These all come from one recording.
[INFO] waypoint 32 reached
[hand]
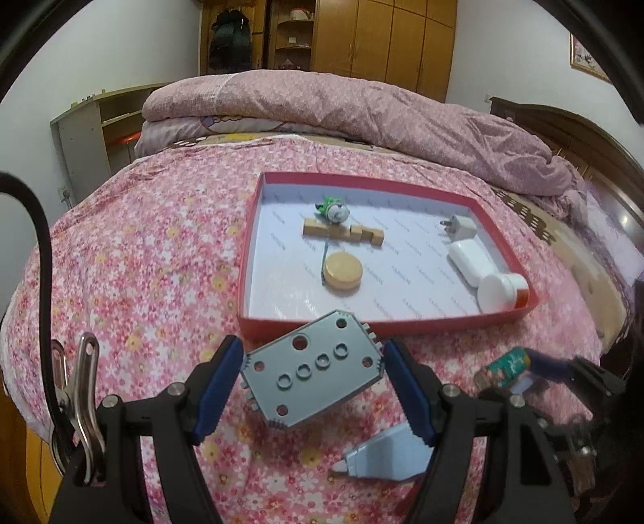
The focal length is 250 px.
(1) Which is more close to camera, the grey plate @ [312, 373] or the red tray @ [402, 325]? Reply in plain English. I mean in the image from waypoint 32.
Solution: The grey plate, I think.
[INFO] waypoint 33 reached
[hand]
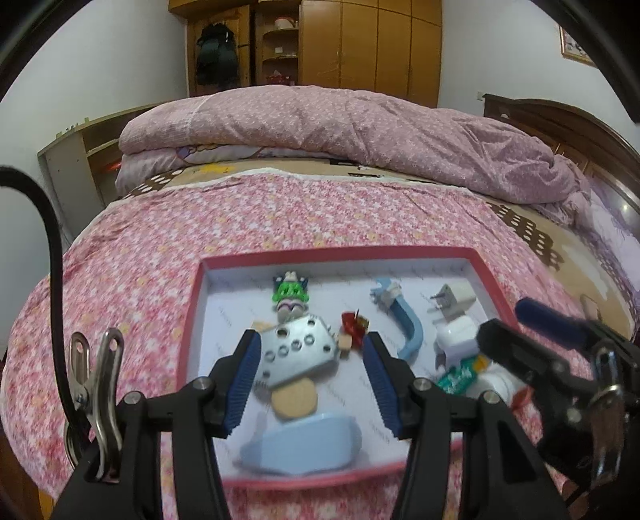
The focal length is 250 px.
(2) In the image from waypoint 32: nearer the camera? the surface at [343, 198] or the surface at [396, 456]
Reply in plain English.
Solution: The nearer one is the surface at [396, 456].
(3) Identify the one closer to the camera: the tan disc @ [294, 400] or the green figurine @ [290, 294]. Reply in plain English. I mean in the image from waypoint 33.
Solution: the tan disc
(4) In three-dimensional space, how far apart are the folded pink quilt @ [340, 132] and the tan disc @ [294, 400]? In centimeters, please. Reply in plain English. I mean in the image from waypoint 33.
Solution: Straight line: 59.5 centimeters.
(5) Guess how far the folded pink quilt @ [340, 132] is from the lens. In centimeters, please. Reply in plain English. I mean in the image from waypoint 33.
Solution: I'd say 53.9 centimeters.
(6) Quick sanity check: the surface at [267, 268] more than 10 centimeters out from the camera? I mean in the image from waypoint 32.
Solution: yes
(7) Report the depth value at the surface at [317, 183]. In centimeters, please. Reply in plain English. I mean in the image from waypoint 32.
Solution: 25.4 centimeters or so.
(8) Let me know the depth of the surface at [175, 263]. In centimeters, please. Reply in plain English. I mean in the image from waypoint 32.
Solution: 19.0 centimeters or so.
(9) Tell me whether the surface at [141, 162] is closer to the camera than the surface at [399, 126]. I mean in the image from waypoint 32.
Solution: yes
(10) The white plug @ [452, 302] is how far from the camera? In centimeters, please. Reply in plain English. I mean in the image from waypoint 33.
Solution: It's roughly 19.1 centimeters from the lens.
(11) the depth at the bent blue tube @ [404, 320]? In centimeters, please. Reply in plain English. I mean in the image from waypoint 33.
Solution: Somewhere near 19.0 centimeters.
